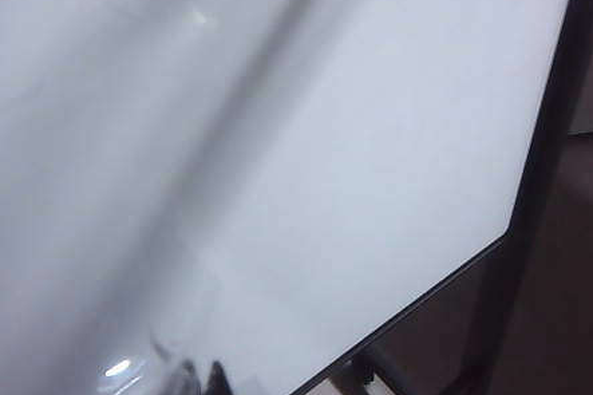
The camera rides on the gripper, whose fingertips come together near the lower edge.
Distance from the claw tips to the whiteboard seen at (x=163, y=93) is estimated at 20.4 cm.
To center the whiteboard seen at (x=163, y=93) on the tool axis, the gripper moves 3.7 cm left and 3.9 cm down.
